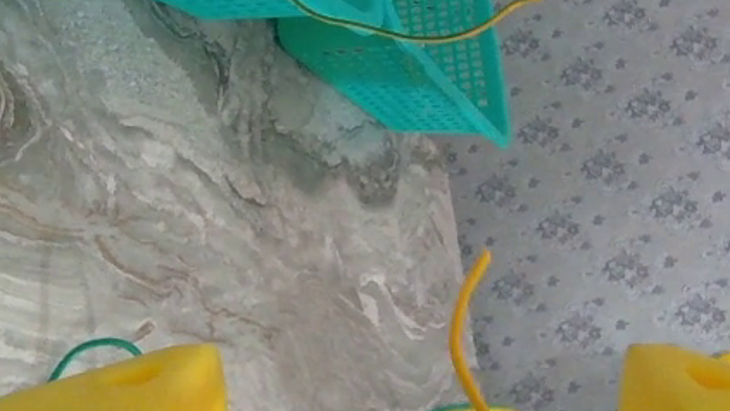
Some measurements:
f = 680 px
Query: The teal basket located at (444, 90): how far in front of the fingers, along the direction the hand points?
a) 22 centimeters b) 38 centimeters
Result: b
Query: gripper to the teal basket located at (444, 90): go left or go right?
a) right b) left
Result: a
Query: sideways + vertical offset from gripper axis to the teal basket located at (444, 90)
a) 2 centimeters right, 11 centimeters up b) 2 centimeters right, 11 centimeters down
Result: b
